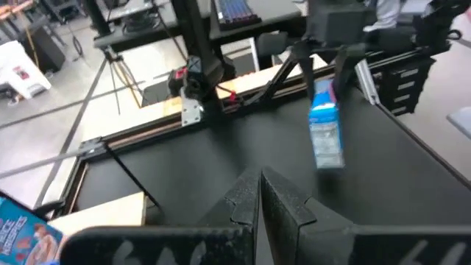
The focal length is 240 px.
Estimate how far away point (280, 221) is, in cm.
7.3
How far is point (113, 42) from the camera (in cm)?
86.4
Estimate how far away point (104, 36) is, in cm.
88.2
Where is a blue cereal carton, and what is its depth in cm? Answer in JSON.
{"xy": [324, 122], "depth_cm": 33.3}
